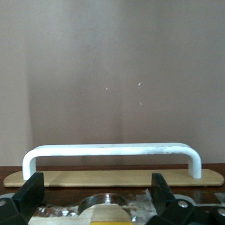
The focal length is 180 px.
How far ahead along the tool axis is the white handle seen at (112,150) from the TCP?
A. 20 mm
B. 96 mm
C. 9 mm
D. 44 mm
D
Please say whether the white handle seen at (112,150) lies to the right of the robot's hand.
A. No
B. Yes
B
